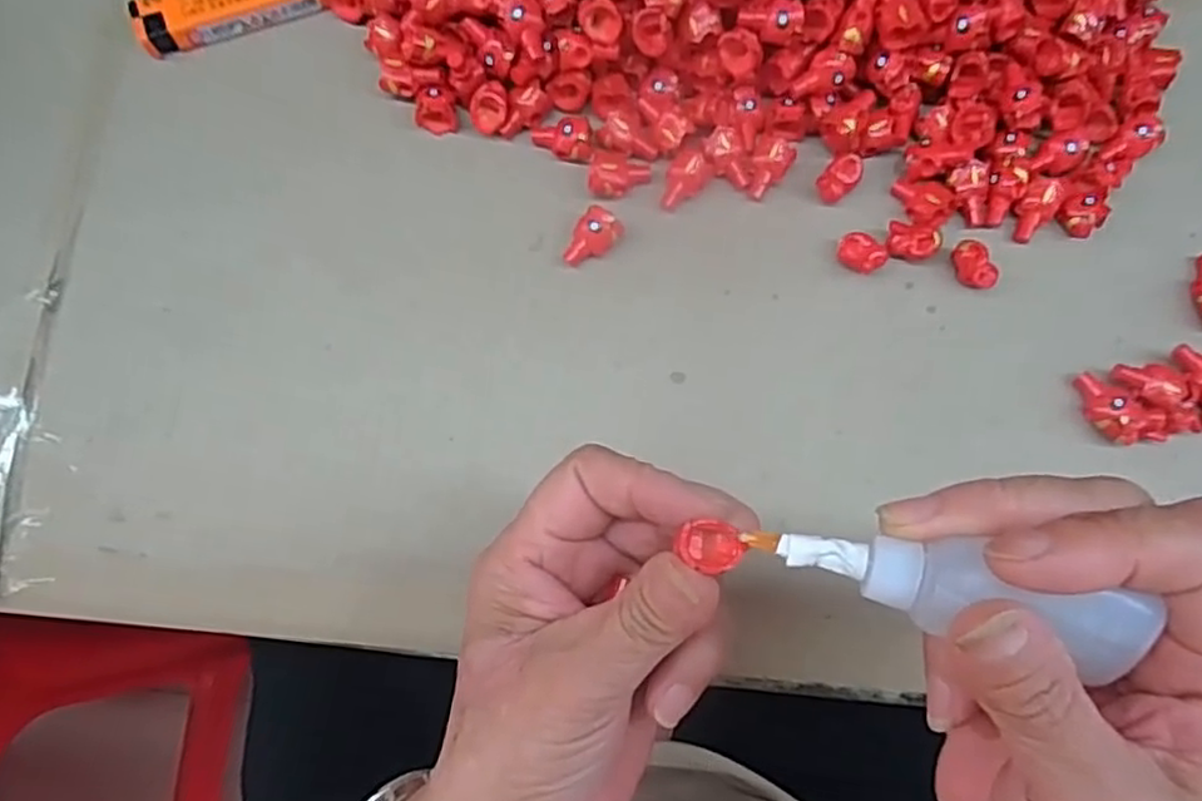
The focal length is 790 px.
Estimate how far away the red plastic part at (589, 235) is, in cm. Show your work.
Edge pixels: (607, 209), (570, 266)
Real size ≈ 2.8 cm
Size in the image = √((607 - 570)² + (266 - 209)²) = 68 px
Distance from the camera = focal length × real size / size in the image = 790 × 2.8 / 68 = 32.5 cm
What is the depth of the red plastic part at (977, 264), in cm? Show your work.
Edge pixels: (973, 239), (973, 289)
Real size ≈ 2.0 cm
Size in the image = 289 - 239 = 50 px
Distance from the camera = focal length × real size / size in the image = 790 × 2.0 / 50 = 31.6 cm
